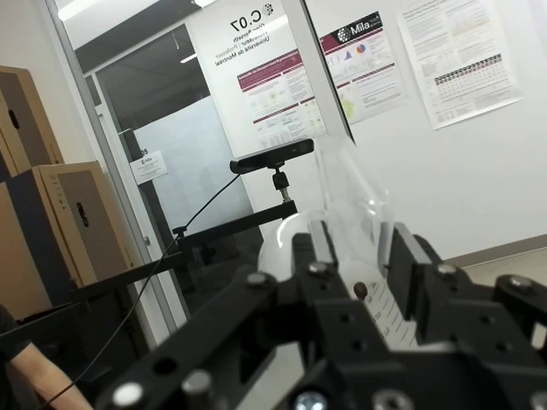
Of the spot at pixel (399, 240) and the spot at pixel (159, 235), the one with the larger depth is the spot at pixel (159, 235).
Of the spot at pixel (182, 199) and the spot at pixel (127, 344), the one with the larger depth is the spot at pixel (182, 199).
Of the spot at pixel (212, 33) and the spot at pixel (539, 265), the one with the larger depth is the spot at pixel (212, 33).
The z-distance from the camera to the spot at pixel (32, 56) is 2.77 metres.
